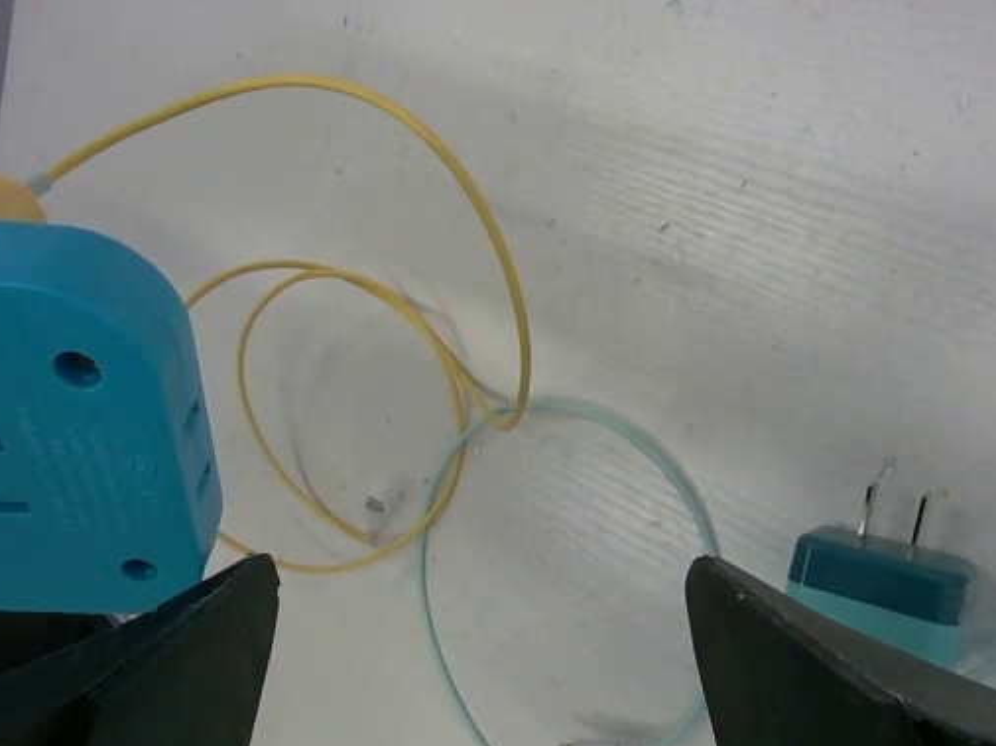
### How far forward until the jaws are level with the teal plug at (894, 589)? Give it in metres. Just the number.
0.019

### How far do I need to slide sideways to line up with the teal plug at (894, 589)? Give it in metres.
right by 0.101

